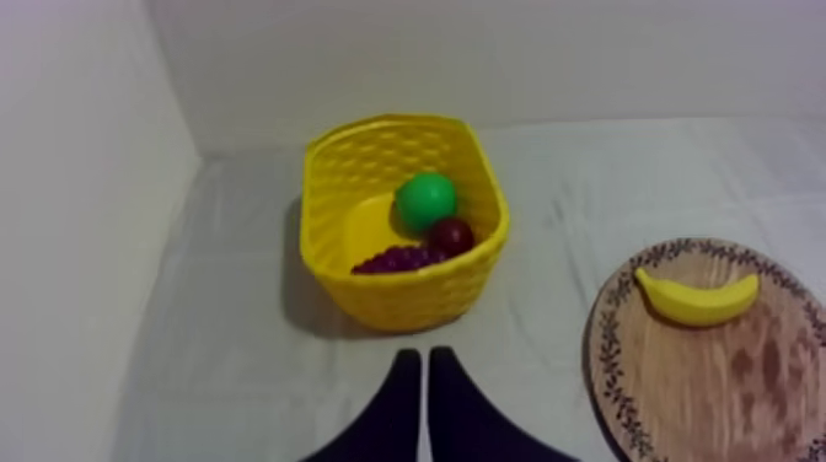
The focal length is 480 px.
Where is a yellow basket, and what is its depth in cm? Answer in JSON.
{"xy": [406, 289], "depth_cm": 38.3}
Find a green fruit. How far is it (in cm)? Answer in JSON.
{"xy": [425, 199], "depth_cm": 52.0}
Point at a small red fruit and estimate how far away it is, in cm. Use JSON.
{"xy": [451, 235], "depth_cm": 49.9}
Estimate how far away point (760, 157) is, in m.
0.577
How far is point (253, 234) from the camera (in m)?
0.577
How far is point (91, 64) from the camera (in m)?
0.427
